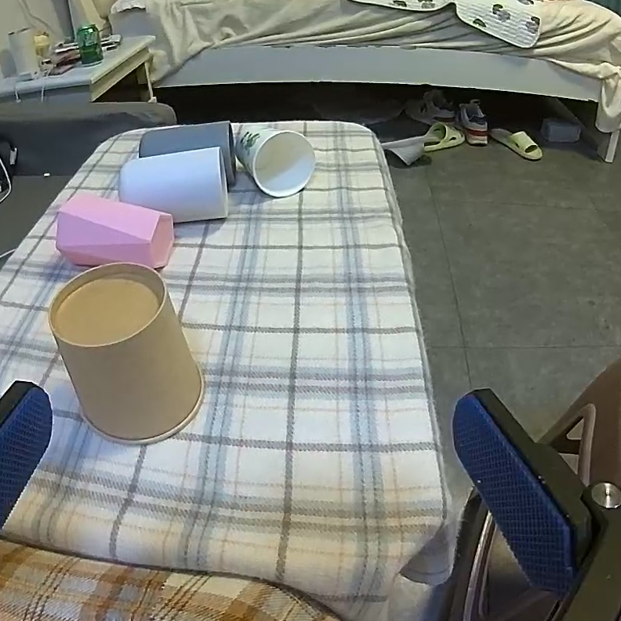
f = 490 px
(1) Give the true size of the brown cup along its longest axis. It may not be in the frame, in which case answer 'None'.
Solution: approx. 11.8 centimetres
